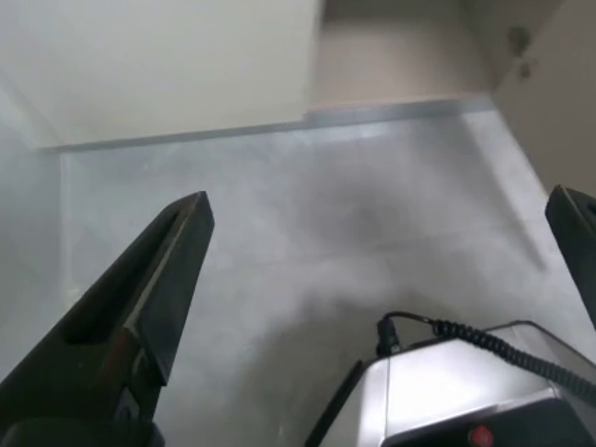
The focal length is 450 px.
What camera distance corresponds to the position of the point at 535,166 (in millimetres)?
712

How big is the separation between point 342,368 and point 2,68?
1.990ft

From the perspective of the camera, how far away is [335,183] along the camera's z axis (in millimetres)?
826

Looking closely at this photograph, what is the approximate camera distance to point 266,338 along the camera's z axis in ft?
2.46

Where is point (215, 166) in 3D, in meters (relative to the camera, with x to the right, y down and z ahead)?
(-0.142, -0.099, 0.813)

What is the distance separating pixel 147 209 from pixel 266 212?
0.20 m

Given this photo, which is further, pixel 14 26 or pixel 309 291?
pixel 309 291

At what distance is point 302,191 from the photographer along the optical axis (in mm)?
818

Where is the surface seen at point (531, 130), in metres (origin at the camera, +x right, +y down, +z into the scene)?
(0.382, -0.152, 0.699)

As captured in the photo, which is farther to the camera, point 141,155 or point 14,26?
point 141,155

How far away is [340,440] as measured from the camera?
507 millimetres

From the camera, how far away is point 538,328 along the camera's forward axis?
0.57 metres

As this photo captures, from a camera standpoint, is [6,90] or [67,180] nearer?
[6,90]

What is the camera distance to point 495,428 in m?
0.51

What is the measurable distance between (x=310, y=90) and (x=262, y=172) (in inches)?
6.76

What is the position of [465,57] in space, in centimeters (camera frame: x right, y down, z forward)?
(30.1, -29.8, 78.1)

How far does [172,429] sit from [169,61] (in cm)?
52.9

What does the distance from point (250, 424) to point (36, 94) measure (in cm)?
54.6

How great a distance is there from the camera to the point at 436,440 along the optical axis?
1.648ft

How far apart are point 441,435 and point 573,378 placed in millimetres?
192

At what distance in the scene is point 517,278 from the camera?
83.3 cm
